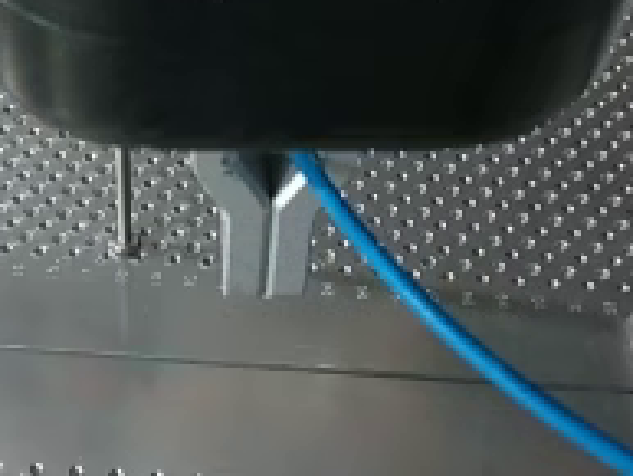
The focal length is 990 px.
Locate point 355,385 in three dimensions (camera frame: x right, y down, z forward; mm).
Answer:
(20, 78, 538)

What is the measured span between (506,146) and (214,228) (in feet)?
0.677

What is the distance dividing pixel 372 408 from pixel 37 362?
0.178 meters

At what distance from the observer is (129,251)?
57.9 cm

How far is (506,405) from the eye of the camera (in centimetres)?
54.1

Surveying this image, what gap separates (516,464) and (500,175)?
0.673 feet

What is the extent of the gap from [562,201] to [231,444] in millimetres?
271

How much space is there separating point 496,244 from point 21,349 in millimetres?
286

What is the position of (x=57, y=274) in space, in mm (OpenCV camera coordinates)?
(-148, 21, 561)

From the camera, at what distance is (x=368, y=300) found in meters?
0.577

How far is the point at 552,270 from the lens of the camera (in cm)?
60.7

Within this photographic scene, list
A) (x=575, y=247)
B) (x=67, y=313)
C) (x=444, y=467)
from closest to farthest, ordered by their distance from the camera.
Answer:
(x=444, y=467)
(x=67, y=313)
(x=575, y=247)

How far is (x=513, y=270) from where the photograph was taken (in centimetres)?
60.3

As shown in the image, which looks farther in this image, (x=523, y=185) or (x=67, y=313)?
(x=523, y=185)

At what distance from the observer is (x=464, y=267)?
23.72 inches

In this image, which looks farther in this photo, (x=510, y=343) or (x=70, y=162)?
(x=70, y=162)

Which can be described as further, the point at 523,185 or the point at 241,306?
the point at 523,185

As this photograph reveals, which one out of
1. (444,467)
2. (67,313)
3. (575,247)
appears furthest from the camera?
(575,247)

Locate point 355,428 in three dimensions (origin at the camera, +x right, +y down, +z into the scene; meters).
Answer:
(0.020, 0.097, 0.520)

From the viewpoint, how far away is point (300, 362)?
0.543m

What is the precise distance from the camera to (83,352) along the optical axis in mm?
530

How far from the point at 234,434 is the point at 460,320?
0.148 metres

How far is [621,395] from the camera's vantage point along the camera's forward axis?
1.820ft
